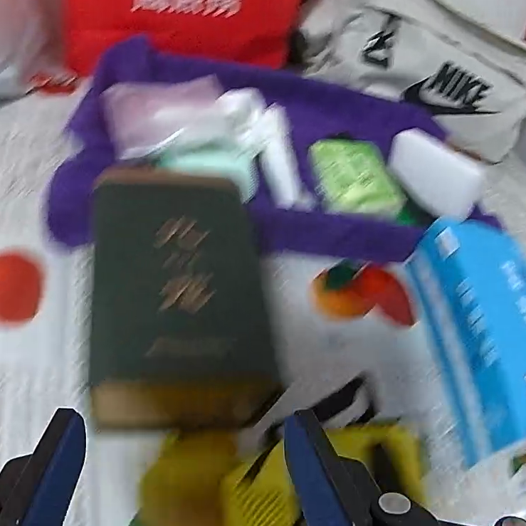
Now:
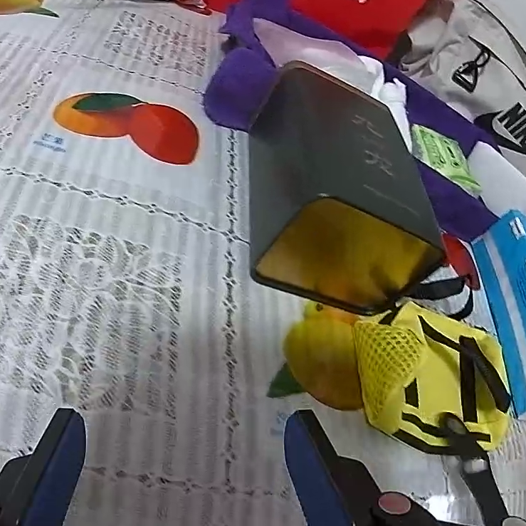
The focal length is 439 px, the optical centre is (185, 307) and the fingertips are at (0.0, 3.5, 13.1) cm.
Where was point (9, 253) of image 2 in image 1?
out of view
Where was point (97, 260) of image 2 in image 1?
out of view
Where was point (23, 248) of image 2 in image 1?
out of view
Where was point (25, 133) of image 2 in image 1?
out of view
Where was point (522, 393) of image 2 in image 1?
[470, 443]
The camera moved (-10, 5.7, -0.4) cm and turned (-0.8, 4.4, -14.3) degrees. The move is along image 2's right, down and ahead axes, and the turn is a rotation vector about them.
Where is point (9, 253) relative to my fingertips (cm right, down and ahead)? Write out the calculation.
In image 1: out of view, so can't triangulate
Depth ≈ 16.3 cm
Right of the camera ≈ -7.0 cm
Down from the camera ≈ -2.1 cm
From the fingertips = (right, down, depth) - fingertips = (-7.0, -2.1, 16.3) - (0.0, 3.5, 13.1) = (-7.0, -5.6, 3.2) cm
If I closed now, would that point be between the fingertips? no
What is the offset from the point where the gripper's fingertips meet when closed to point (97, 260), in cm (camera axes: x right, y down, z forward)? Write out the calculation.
In image 1: out of view, so can't triangulate
Depth ≈ 17.7 cm
Right of the camera = (x - centre x) * depth / focal length = (97 - 185) * 17.7 / 439 = -3.5 cm
Down from the camera = (y - centre y) * depth / focal length = (260 - 307) * 17.7 / 439 = -1.9 cm
From the fingertips = (right, down, depth) - fingertips = (-3.5, -1.9, 17.7) - (0.0, 3.5, 13.1) = (-3.5, -5.4, 4.6) cm
If I closed now, would that point be between the fingertips? no
